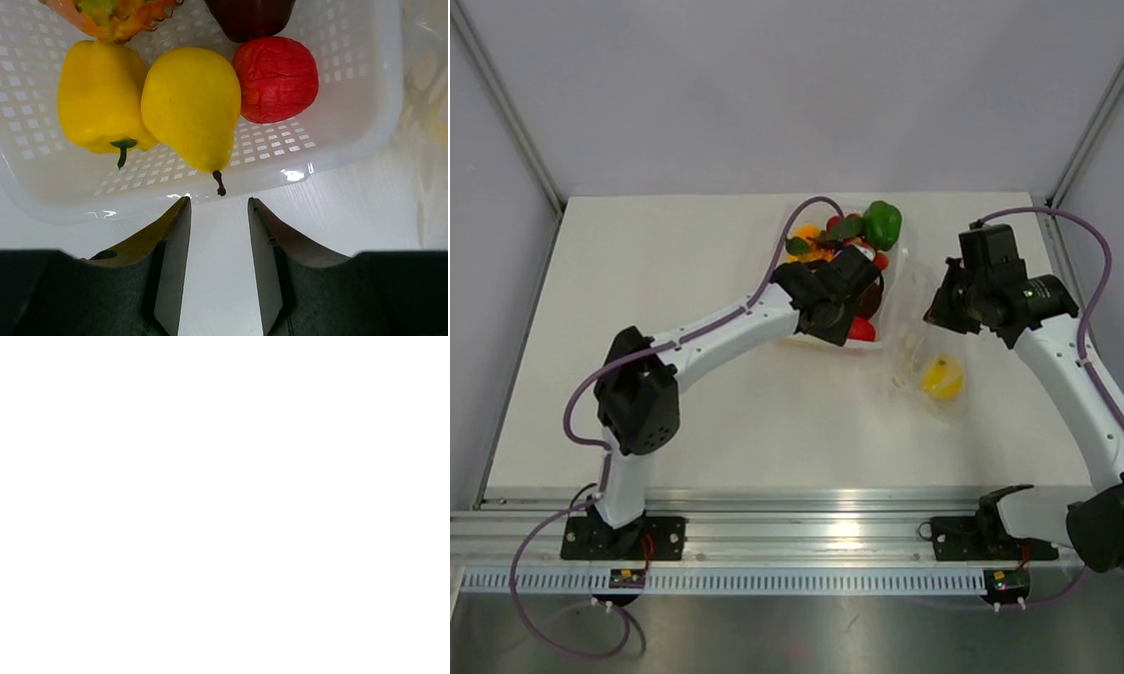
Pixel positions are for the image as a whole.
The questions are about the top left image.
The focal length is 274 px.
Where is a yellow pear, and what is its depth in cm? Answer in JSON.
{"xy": [190, 105], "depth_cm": 17.9}
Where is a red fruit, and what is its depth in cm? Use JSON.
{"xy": [279, 78], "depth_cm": 18.8}
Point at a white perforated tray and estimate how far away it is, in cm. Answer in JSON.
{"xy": [343, 140], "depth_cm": 17.3}
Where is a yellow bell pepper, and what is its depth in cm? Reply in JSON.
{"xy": [99, 98], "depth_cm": 19.4}
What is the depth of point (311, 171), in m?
0.173
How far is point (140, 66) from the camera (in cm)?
22.6
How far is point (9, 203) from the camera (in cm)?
30.3
